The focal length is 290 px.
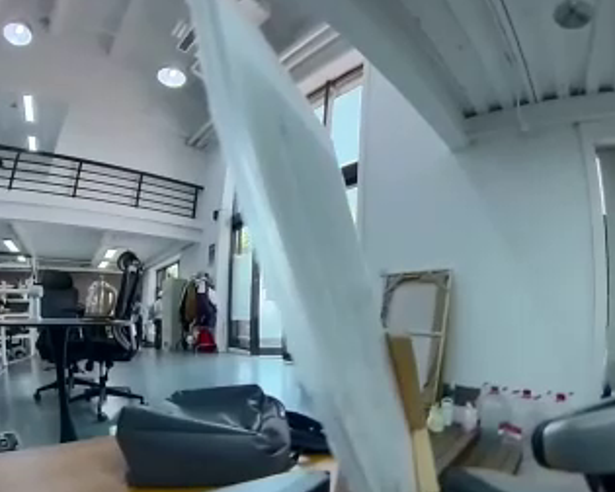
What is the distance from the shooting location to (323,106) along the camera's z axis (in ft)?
14.877

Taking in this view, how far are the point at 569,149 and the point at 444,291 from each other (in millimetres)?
1584

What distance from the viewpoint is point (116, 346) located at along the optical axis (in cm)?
195.6

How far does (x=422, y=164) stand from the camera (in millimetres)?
2782

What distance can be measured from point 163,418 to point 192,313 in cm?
531.4

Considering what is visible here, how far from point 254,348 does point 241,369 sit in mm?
984

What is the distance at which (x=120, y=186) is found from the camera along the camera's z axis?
569.0cm

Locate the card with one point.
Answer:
(305, 256)

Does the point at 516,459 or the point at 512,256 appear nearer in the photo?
the point at 516,459

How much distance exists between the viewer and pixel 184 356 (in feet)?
15.710

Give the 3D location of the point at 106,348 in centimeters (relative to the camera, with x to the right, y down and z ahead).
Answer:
(-147.5, 63.8, 193.4)

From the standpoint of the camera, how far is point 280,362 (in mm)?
4180

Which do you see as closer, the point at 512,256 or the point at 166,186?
the point at 512,256

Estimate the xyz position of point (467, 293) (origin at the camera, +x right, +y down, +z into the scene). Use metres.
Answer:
(1.294, 0.347, 2.158)

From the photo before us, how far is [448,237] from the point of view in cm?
241.6

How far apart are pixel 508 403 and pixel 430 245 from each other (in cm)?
150.7

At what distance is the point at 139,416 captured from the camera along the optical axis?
432mm

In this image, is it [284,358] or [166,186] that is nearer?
[284,358]
